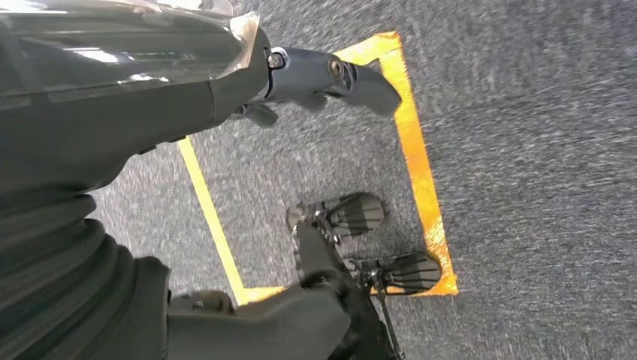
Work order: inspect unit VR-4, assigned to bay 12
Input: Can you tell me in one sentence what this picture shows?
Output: A dark humanoid robot is seen from above, with its arm extended and its feet on a grey carpet marked out with yellow-orange tape.
Input: how far between the yellow tape rectangle at (418, 165) and the spot at pixel (410, 343)
Output: Around 336 mm.
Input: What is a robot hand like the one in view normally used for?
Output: It is normally used for grasping and handling objects.
Input: Is the spot at pixel (252, 235) more in the foreground than the spot at pixel (426, 182)?
Output: no
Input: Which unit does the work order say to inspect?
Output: Unit VR-4
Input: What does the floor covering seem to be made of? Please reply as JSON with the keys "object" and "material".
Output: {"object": "floor covering", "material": "carpet fabric"}
